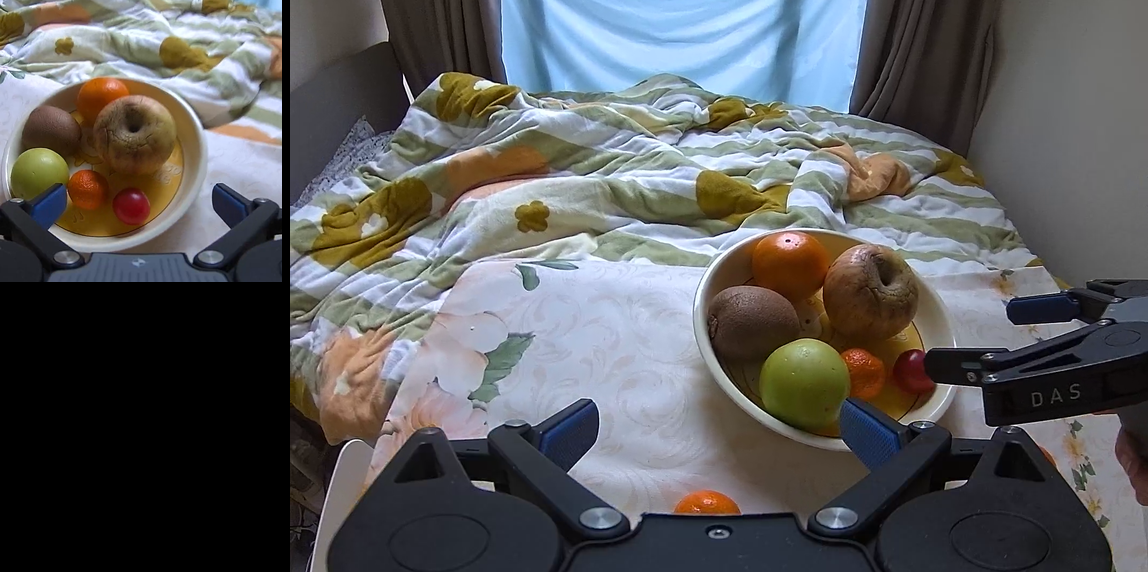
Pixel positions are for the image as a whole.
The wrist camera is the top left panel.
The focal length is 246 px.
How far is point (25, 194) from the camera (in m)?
0.182
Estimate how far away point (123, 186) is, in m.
0.217
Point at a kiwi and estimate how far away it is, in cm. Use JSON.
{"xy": [51, 130], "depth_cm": 22.7}
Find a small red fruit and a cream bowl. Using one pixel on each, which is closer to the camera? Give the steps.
Small red fruit: pixel (131, 205), depth ≈ 18.7 cm
Cream bowl: pixel (195, 137), depth ≈ 22.6 cm
Depths: 18.7 < 22.6
Closer: small red fruit
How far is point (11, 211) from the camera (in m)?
0.078
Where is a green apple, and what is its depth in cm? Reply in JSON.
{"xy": [39, 173], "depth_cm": 18.4}
